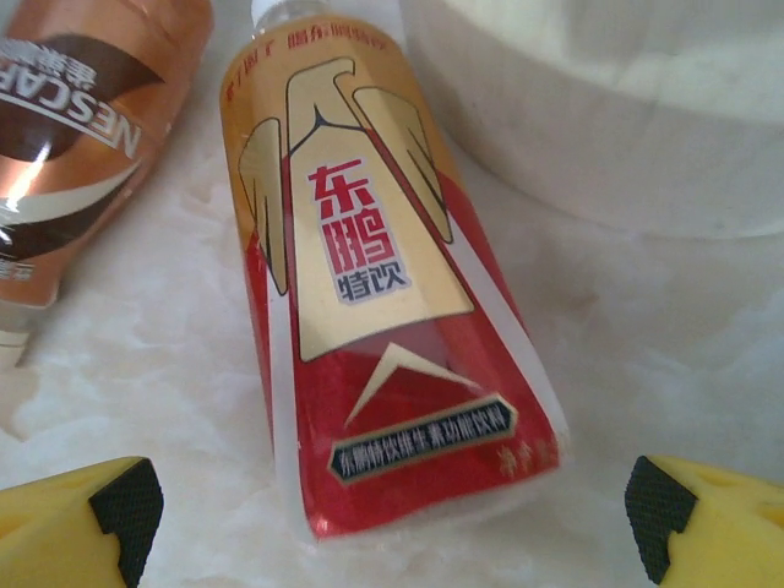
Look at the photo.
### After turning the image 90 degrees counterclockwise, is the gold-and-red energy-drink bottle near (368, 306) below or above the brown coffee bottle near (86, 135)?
Above.

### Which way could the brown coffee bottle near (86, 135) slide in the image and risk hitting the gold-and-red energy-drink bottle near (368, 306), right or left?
Right.

